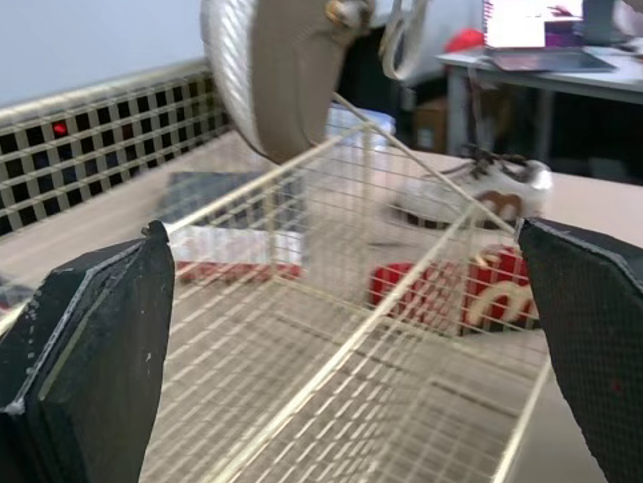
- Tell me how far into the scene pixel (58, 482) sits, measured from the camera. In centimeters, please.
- approximately 5.9cm
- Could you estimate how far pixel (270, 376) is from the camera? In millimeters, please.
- approximately 380mm
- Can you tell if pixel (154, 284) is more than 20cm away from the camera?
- nope
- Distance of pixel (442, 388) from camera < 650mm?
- yep
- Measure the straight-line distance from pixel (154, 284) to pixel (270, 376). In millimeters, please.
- approximately 304mm
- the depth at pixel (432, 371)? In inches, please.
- approximately 15.2in
